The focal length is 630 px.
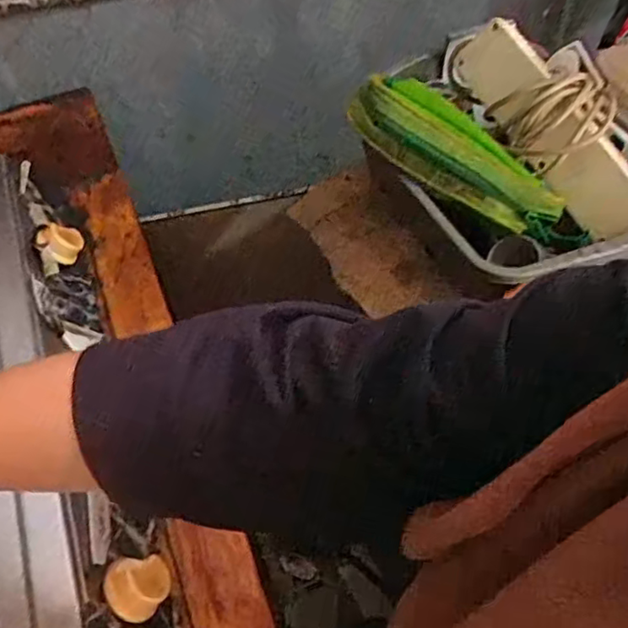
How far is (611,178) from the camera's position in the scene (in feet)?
1.702

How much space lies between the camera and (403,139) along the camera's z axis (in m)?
0.530

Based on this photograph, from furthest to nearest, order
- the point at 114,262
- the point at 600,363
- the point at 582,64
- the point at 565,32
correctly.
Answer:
the point at 565,32
the point at 114,262
the point at 582,64
the point at 600,363

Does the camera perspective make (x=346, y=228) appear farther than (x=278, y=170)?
No

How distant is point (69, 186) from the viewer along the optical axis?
34.33 inches

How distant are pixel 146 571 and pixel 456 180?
394 millimetres

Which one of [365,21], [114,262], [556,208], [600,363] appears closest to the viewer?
[600,363]

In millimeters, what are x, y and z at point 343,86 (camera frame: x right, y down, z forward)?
(54, -413, 1143)

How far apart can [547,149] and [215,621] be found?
49.0cm

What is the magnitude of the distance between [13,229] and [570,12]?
1.029 metres

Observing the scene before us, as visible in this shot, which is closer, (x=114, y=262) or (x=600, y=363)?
(x=600, y=363)

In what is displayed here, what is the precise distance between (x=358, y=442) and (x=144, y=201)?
0.999 m

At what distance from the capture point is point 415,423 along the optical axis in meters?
0.292

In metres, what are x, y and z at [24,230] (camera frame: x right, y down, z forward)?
(-0.320, -0.092, 0.696)

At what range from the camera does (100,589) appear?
18.49 inches

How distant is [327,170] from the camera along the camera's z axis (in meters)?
1.255

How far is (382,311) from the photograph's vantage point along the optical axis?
596 mm

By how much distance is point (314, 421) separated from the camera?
0.968ft

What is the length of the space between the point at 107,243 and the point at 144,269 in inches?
2.70

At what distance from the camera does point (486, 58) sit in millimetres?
584

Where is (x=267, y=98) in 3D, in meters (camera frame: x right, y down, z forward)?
(-0.083, -0.382, 1.117)

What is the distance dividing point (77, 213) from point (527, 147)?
579mm

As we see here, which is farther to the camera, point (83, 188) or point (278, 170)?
point (278, 170)
